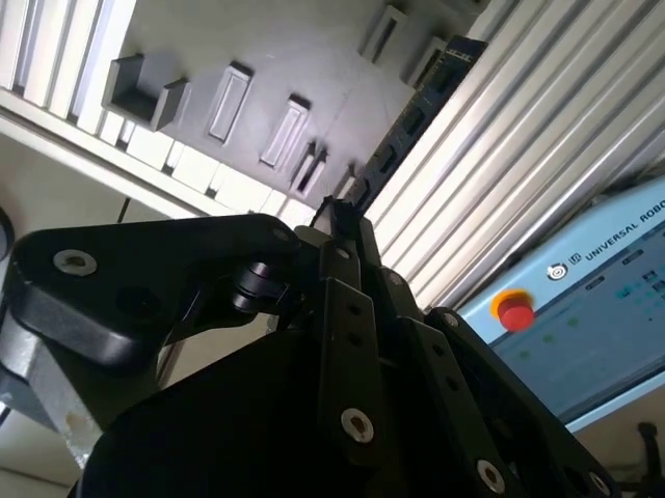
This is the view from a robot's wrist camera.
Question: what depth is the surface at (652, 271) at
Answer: 0.355 meters

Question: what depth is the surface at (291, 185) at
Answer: 0.331 meters

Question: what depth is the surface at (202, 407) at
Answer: 0.063 meters

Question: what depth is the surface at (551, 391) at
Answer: 0.429 meters

